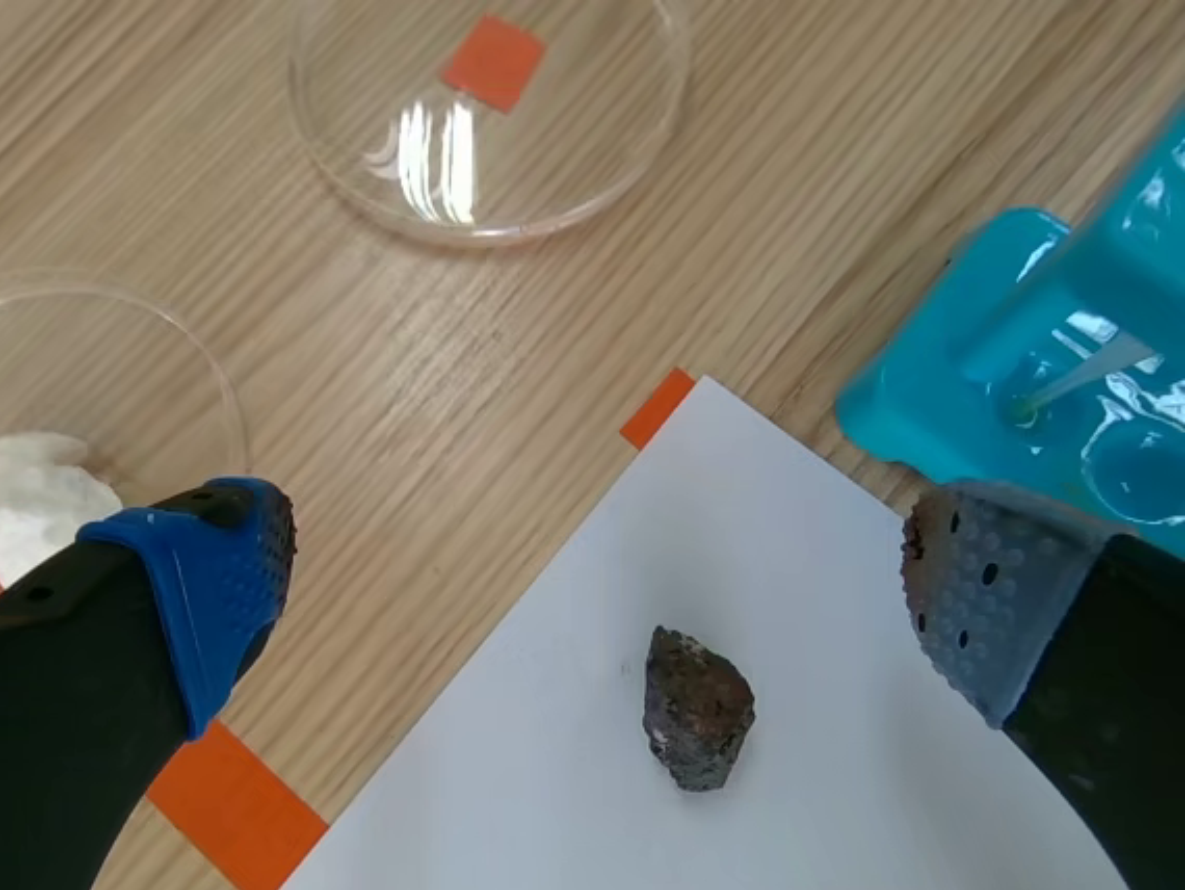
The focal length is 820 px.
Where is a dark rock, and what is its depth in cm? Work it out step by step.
Position in the image: (697, 708)
Edges: (694, 791), (701, 644)
Size in pixels = sqrt((701 - 694)^2 + (791 - 644)^2) = 147 px
Real size ≈ 2.7 cm
Depth = focal length * real size / size in pixels = 820 * 2.7 / 147 = 15.1 cm
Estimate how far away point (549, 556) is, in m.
0.166
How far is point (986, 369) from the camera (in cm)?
14.9
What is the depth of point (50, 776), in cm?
7.5
